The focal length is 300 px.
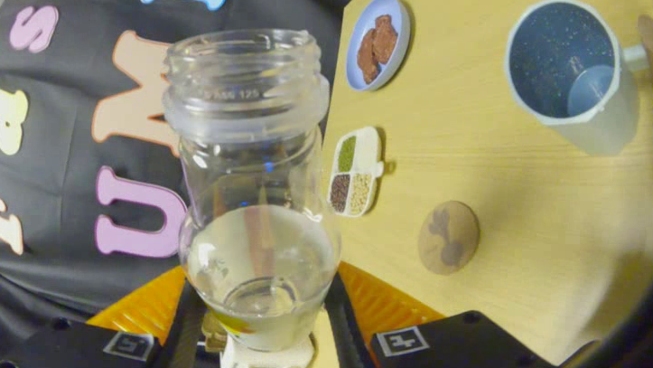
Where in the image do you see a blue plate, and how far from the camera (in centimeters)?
[359, 40], 57.2 centimeters

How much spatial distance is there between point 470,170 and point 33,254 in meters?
1.16

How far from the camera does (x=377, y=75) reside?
0.49 meters

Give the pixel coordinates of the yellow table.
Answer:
(542, 217)

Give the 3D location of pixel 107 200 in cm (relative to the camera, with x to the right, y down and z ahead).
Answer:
(-59.3, 7.3, 65.8)

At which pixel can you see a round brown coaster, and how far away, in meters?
(448, 237), 0.315 meters

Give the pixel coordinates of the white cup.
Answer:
(571, 68)

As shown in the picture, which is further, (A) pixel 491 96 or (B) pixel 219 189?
(A) pixel 491 96

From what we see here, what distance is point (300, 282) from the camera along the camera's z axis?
102 millimetres

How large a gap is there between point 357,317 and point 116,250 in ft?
2.86

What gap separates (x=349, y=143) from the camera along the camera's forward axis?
0.54 m

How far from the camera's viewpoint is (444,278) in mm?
305

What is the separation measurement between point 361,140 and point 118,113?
62.7 centimetres

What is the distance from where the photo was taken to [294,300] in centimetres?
10.3

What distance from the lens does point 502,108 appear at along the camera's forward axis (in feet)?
0.89

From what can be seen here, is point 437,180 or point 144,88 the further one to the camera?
point 144,88

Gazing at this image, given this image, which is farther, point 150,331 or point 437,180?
point 437,180

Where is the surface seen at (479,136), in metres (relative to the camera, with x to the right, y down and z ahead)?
(0.175, -0.053, 0.301)

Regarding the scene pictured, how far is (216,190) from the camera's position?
0.08 metres

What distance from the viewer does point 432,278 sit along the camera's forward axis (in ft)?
1.06

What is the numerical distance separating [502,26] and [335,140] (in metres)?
0.43
